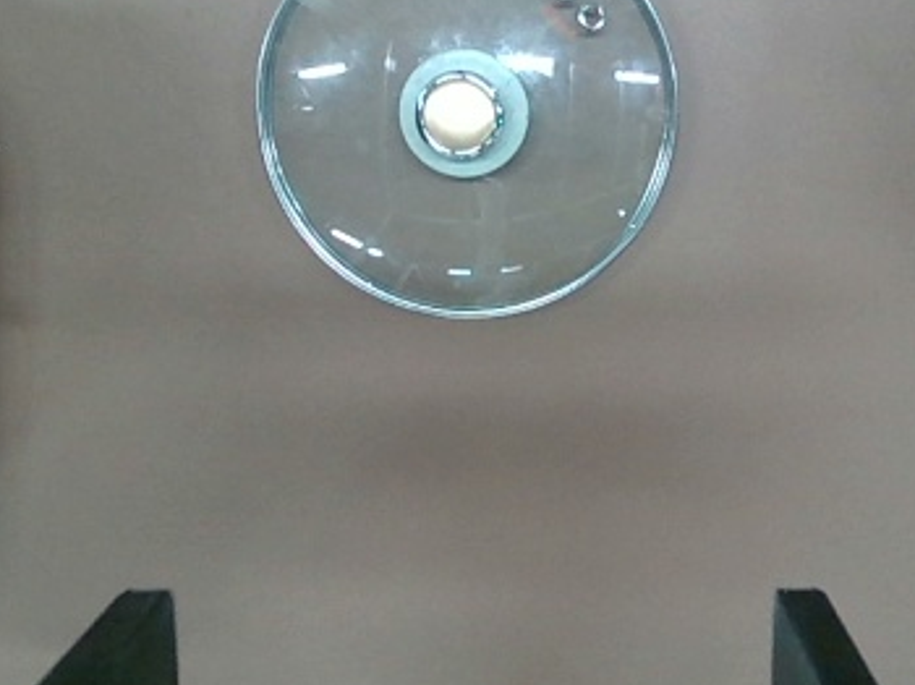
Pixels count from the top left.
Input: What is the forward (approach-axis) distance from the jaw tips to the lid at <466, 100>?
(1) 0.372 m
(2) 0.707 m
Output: (1) 0.372 m
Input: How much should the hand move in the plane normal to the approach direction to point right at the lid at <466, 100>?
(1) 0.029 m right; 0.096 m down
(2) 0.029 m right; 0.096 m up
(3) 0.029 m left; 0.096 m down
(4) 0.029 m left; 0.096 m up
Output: (4) 0.029 m left; 0.096 m up
